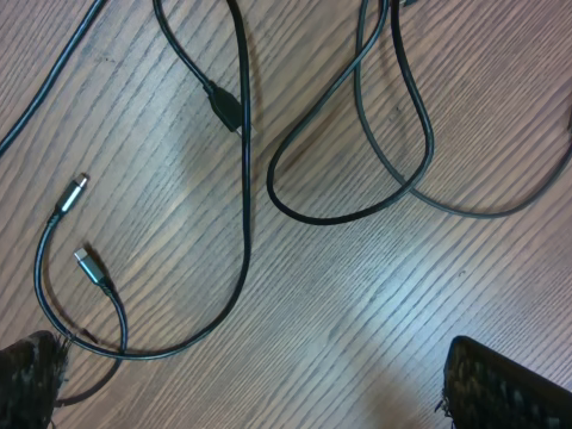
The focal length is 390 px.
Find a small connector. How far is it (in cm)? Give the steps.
Position in the image: (74, 191)
Edges: (59, 212), (84, 174)
Apparent size = √((84 − 59)² + (212 − 174)²) = 45 px
Actual size ≈ 3.2 cm
Distance from the camera = focal length × actual size / apparent size = 390 × 3.2 / 45 = 27.7 cm
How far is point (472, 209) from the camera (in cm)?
30.0
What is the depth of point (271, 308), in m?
0.313
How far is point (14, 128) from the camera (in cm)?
26.5
